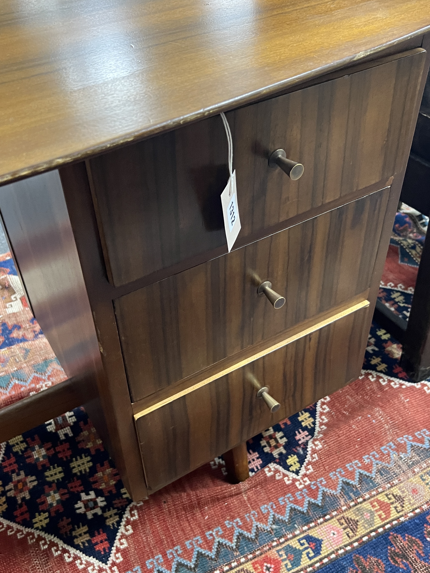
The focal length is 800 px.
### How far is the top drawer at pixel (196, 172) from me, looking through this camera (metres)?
0.753 m

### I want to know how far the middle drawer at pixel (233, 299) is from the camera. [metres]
0.881 m

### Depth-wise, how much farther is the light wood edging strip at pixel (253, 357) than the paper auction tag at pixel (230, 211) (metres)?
0.177 m

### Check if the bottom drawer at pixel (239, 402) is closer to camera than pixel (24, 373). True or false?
true

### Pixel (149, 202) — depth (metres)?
0.741 m

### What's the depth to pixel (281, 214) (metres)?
0.842 m

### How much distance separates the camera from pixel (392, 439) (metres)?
1.204 m

